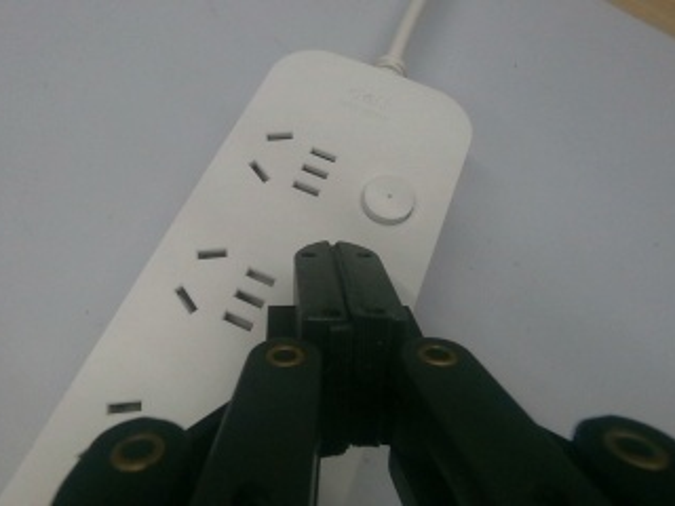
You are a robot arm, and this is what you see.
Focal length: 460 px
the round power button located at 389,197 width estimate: 1.4 cm
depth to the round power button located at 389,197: 12.6 cm
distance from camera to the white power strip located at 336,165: 13.1 cm
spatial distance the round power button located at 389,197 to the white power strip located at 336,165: 1.8 cm
